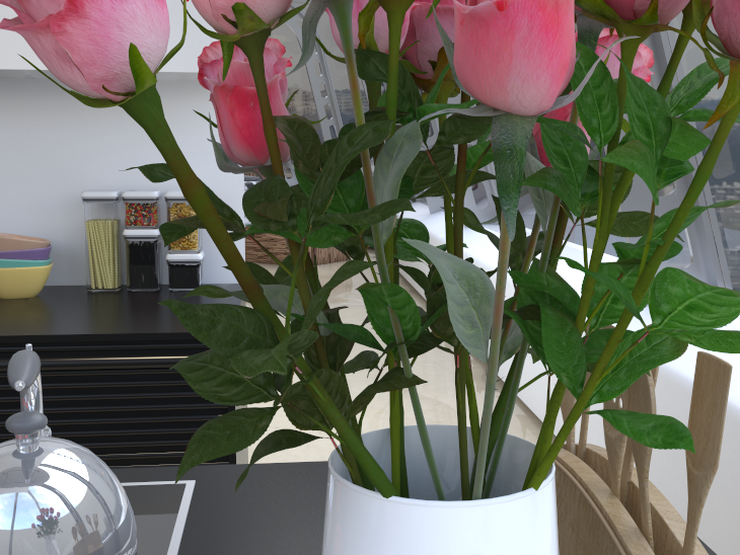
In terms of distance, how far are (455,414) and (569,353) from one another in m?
4.09

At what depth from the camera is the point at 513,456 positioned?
0.52 metres

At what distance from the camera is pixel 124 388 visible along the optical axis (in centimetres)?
224

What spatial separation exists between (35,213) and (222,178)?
0.61 m

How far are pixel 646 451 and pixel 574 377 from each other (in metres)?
0.31

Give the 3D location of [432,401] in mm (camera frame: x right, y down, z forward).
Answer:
(326, 648, 4690)

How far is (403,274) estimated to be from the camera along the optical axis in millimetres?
8846

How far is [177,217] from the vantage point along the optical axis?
282 centimetres

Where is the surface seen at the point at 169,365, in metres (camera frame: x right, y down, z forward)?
(-0.49, 0.21, 2.21)

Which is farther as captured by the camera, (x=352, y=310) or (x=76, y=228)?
(x=352, y=310)

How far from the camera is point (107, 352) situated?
2.22 m

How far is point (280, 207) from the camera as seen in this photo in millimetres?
386

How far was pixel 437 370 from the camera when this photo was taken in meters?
5.35

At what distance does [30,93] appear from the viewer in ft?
9.45

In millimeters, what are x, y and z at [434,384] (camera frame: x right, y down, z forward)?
(361, 599, 5034)

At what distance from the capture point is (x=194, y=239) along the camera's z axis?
284cm

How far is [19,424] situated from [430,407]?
3.72 m

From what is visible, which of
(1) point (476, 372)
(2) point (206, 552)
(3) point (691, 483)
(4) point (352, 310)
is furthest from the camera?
(4) point (352, 310)

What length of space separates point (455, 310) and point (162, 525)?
2.72 feet

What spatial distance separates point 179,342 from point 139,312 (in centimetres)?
31

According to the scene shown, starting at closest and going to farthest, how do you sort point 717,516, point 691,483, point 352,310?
point 691,483
point 717,516
point 352,310

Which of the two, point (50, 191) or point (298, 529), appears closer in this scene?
point (298, 529)
